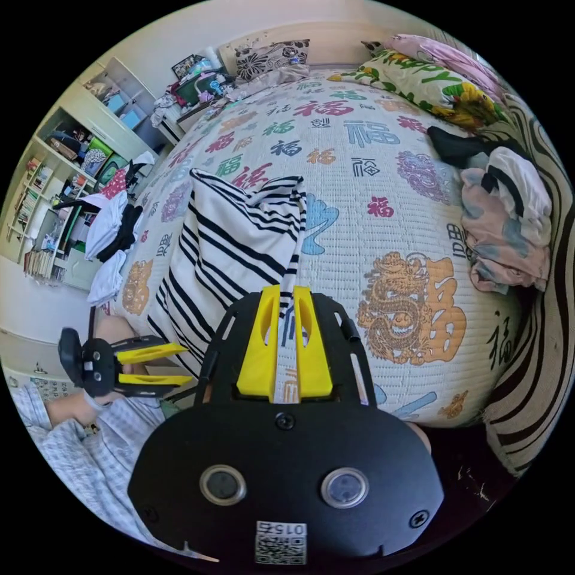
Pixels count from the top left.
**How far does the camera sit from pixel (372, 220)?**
0.244 metres.

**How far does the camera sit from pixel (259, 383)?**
0.061 metres.

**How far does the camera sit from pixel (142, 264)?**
0.393 metres.

